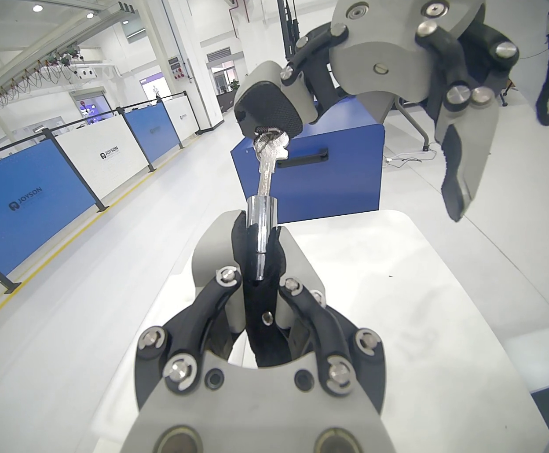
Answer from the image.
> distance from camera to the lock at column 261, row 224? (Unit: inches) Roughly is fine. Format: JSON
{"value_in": 5}
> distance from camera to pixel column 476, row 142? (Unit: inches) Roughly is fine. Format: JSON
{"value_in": 4}
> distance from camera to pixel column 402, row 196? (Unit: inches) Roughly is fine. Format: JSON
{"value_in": 67}
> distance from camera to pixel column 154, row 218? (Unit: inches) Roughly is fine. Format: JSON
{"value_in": 91}
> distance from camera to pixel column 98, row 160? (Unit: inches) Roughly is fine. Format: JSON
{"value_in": 118}
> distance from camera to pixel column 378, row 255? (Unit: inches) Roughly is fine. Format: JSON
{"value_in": 18}
